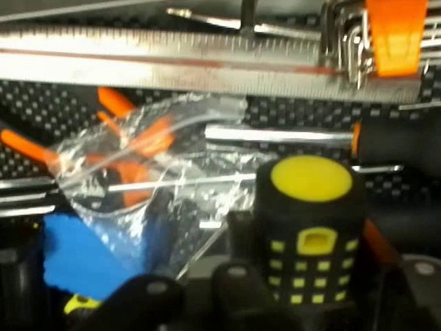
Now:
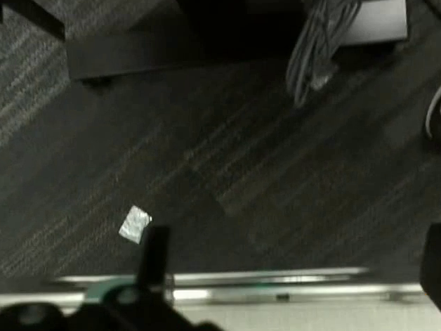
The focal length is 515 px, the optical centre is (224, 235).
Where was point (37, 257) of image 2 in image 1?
hidden
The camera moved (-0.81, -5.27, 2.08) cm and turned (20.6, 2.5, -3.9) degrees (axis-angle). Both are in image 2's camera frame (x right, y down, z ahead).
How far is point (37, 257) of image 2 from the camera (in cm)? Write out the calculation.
In image 1: hidden, so can't triangulate
Depth by eye ≈ 106.3 cm
